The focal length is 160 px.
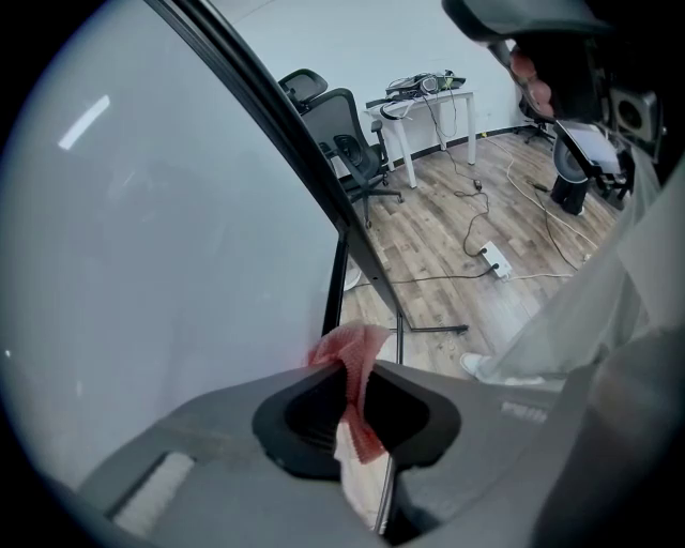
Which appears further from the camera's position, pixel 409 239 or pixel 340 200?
pixel 409 239

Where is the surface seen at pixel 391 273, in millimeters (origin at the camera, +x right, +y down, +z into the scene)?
(304, -30, 1164)

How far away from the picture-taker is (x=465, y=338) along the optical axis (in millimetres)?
771

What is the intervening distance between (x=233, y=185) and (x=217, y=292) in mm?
64

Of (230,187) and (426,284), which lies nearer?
(230,187)

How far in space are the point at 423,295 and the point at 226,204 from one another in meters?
1.080

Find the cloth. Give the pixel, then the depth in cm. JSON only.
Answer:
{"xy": [352, 359], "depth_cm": 9.5}

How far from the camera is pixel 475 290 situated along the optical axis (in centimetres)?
86.7

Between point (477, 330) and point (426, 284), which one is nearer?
point (477, 330)

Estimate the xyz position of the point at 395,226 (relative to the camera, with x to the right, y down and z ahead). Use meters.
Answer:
(0.406, -0.457, 1.375)

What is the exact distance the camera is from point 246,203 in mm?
86

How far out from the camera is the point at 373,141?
4.958ft

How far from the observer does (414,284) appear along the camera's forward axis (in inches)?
41.54

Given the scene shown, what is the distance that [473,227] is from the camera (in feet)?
3.512

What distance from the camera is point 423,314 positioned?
0.937 m

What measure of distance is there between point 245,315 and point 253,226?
0.054 m

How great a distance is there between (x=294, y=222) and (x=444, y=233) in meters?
1.330

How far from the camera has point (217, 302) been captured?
0.067 m

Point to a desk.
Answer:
(424, 102)
